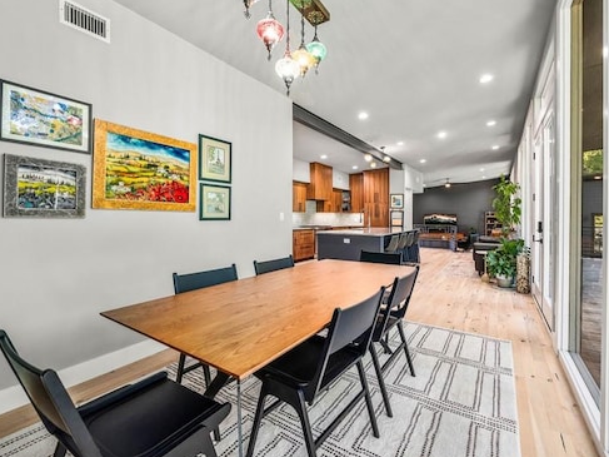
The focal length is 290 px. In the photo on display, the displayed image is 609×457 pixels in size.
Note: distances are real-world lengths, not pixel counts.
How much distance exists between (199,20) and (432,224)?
10.3 meters

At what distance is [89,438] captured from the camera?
81 cm

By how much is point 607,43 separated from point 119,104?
3.00 m

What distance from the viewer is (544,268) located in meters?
2.75

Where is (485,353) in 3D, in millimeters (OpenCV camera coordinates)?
(1479, 1010, 2235)

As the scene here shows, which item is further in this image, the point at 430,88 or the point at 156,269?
the point at 430,88

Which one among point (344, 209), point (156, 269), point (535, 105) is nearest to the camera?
point (156, 269)

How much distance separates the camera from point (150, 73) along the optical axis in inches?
98.8

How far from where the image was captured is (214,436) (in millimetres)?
1546

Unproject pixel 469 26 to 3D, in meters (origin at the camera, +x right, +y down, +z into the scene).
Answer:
(1.42, -1.72, 2.28)

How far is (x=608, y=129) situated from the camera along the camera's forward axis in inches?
44.5

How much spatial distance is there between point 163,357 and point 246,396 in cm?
99

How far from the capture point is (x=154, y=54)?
2516mm

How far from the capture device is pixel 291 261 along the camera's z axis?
2583 millimetres

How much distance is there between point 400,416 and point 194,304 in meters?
1.28

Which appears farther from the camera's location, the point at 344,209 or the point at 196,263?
the point at 344,209

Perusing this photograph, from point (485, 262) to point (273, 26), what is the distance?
15.9 ft

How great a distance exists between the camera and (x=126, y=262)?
2.43 metres

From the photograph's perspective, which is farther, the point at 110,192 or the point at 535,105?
the point at 535,105

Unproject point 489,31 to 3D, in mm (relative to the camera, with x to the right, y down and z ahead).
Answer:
(1635, -1726, 2330)

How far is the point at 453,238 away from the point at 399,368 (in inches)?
314

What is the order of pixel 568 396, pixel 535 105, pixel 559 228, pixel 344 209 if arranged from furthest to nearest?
pixel 344 209 > pixel 535 105 > pixel 559 228 > pixel 568 396

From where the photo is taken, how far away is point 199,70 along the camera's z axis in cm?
284
